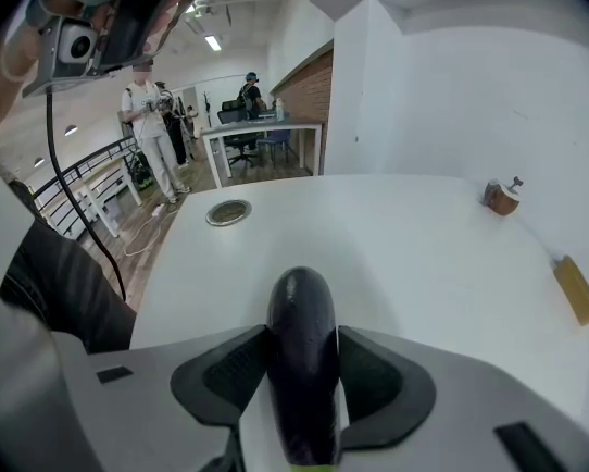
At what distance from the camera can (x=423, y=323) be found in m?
0.12

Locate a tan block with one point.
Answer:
(577,289)

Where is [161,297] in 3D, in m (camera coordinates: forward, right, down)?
(0.143, -0.144, 0.064)

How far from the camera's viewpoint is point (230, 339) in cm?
7.8

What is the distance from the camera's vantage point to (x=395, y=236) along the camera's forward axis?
201 millimetres

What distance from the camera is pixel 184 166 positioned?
10.811 ft

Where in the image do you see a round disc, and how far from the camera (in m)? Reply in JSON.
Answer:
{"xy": [228, 212], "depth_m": 0.243}

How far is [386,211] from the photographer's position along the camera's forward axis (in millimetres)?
244

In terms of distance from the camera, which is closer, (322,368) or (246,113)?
(322,368)

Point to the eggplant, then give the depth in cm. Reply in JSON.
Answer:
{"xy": [301, 350], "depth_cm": 8.7}

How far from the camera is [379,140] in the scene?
76.6cm

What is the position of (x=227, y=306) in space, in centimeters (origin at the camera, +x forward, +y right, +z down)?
(13.9, -6.3, 6.5)

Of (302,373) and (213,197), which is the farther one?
(213,197)

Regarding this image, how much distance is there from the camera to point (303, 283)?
10.7 cm

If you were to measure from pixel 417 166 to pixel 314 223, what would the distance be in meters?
0.73

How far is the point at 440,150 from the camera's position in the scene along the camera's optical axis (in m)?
0.48

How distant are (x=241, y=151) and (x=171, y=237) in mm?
3153

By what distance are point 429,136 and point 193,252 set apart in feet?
2.89

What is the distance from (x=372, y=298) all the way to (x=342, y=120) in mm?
1064

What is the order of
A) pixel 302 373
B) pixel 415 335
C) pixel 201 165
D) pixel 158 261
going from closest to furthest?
pixel 302 373 < pixel 415 335 < pixel 158 261 < pixel 201 165
